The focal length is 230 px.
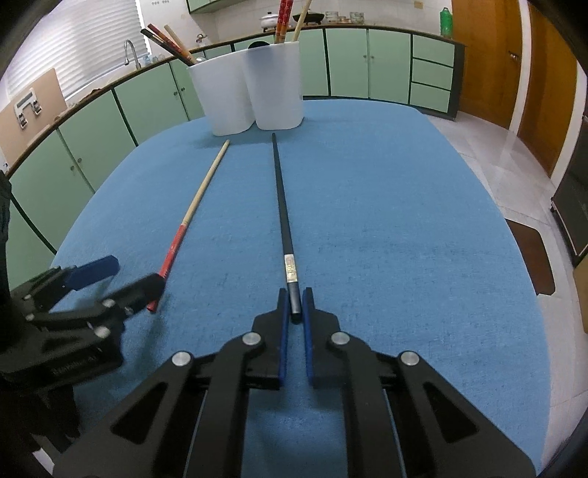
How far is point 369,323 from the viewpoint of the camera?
121 mm

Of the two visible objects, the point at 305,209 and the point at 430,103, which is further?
the point at 430,103

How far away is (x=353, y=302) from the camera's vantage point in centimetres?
13.1

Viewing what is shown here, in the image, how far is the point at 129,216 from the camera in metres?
0.22

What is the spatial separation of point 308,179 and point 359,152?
7.5 cm

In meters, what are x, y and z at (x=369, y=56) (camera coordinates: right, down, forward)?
(0.619, -1.524, 1.319)

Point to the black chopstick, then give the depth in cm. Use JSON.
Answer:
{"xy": [281, 200], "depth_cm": 18.8}

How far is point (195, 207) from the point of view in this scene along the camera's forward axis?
20.5 centimetres

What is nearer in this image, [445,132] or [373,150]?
[373,150]

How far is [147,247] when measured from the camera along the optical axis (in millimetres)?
184

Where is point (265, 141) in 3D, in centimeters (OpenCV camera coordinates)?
(-3.8, -13.2, 27.5)

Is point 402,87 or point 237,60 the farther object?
point 402,87

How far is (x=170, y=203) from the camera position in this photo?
0.22m

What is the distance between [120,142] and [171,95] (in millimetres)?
527

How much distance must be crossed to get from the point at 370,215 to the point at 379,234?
0.02 metres

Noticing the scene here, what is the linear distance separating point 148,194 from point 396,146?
0.32 m

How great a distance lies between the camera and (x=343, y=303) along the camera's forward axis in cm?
13.2

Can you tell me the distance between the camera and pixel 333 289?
0.454 feet
